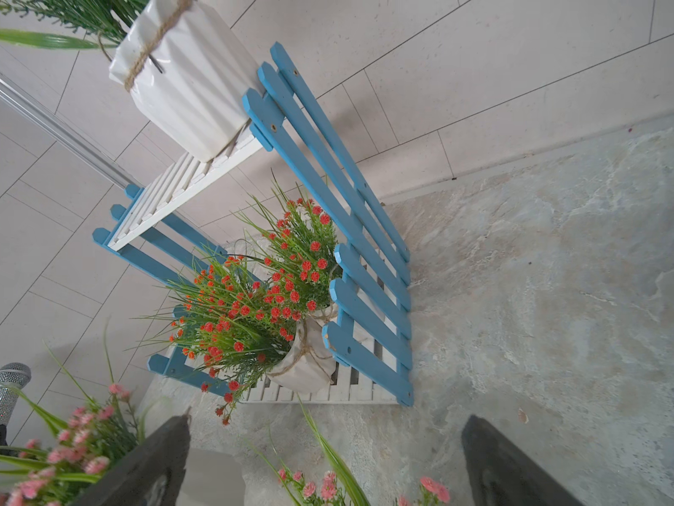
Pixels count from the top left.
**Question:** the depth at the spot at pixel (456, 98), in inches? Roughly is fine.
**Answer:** 16

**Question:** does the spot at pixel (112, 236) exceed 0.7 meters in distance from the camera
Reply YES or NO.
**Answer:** NO

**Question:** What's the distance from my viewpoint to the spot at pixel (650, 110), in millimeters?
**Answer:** 355

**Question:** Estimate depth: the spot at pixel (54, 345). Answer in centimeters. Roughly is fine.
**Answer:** 62

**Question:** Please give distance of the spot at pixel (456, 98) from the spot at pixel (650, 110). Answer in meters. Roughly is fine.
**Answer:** 0.21

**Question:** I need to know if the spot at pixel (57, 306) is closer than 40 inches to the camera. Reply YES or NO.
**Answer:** YES

